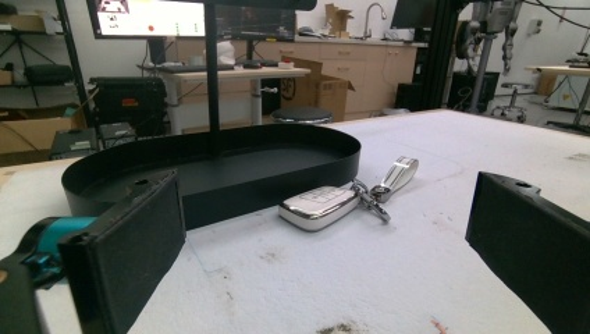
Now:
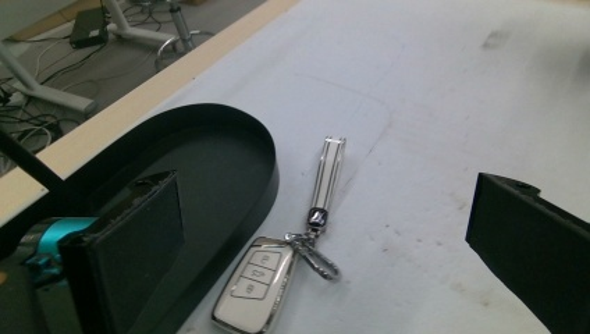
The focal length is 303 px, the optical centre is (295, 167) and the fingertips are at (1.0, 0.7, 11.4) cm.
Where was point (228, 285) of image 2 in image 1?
[299, 194]
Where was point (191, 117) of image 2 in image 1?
[301, 137]
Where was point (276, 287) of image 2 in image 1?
[335, 201]
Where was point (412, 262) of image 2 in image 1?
[458, 234]
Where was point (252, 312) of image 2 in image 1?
[312, 206]
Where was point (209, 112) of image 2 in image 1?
[315, 133]
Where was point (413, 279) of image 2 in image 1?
[456, 242]
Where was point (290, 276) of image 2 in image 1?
[348, 203]
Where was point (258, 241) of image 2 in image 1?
[329, 185]
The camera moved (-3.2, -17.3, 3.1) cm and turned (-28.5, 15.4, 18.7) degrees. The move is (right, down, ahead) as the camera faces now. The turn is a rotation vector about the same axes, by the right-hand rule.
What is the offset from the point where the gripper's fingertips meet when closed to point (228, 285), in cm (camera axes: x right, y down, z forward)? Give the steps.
Match in image 1: (299, 194)
Lens distortion: small
Corrected for the turn = (299, 194) rotated by (28.5, -15.4, -18.7) degrees = (195, 48)
Disparity in y = 48 - 285 = -237 px
Pixels from centre = 48 - 167 = -119 px
Depth = (focal length * move down - pixels from centre * move ahead) / disparity = (303 * (-17.3) - (-119) * 3.1) / (-237) = (-5241.9 - (-368.9)) / (-237) = -4873 / (-237) = 20.6 cm
Right of the camera = (x - centre x) * depth / focal length = (228 - 295) * 20.6 / 303 = -4.6 cm
Down from the camera = (y - centre y) * depth / focal length = (285 - 167) * 20.6 / 303 = 8.0 cm
Offset = (right, down, depth) - fingertips = (-4.6, 8.0, 20.6) - (1.0, 0.7, 11.4) = (-5.6, 7.3, 9.2) cm
If I closed now, would that point be between the fingertips? no
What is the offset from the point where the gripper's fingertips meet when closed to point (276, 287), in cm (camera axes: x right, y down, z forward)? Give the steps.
Match in image 1: (335, 201)
Lens distortion: small
Corrected for the turn = (335, 201) rotated by (28.5, -15.4, -18.7) degrees = (236, 44)
Disparity in y = 44 - 287 = -243 px
Pixels from centre = 44 - 167 = -123 px
Depth = (focal length * move down - pixels from centre * move ahead) / disparity = (303 * (-17.3) - (-123) * 3.1) / (-243) = (-5241.9 - (-381.3)) / (-243) = -4860.6 / (-243) = 20.0 cm
Right of the camera = (x - centre x) * depth / focal length = (276 - 295) * 20.0 / 303 = -1.3 cm
Down from the camera = (y - centre y) * depth / focal length = (287 - 167) * 20.0 / 303 = 7.9 cm
Offset = (right, down, depth) - fingertips = (-1.3, 7.9, 20.0) - (1.0, 0.7, 11.4) = (-2.3, 7.2, 8.6) cm
If I closed now, would that point be between the fingertips? no
